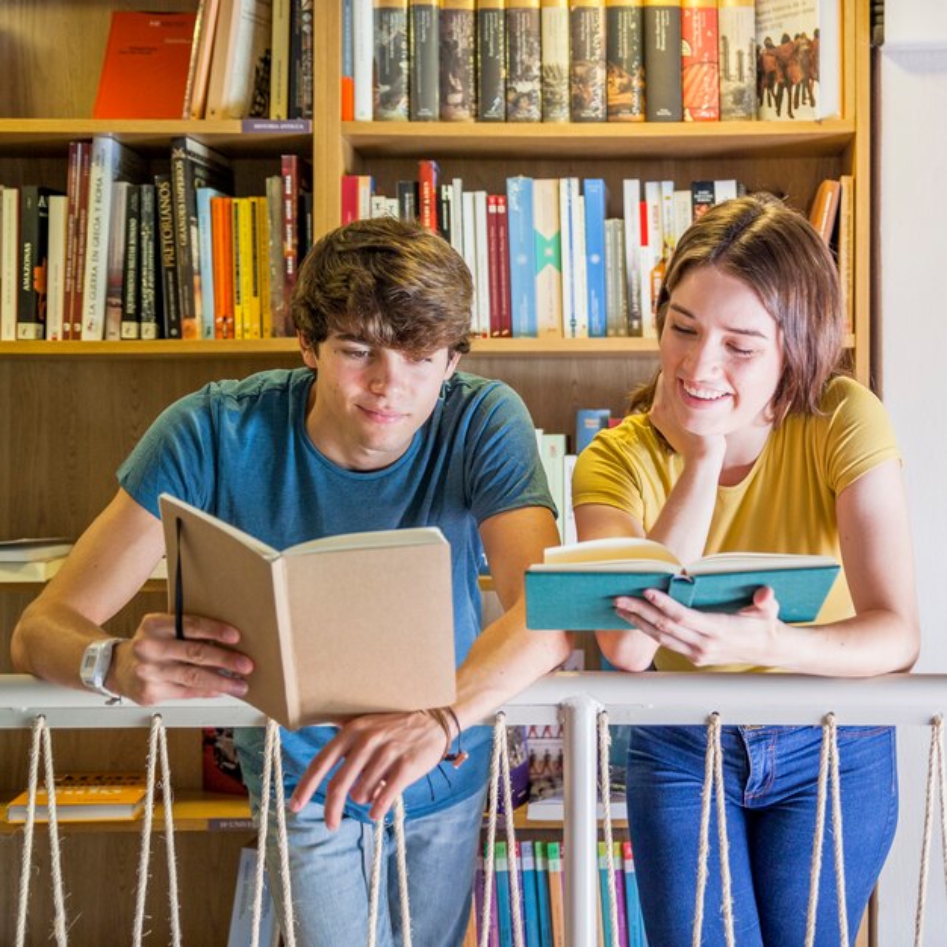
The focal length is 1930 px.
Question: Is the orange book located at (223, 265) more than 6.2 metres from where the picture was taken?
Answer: no

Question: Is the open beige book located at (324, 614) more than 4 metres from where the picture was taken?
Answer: no

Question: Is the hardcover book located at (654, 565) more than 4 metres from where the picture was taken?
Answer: no

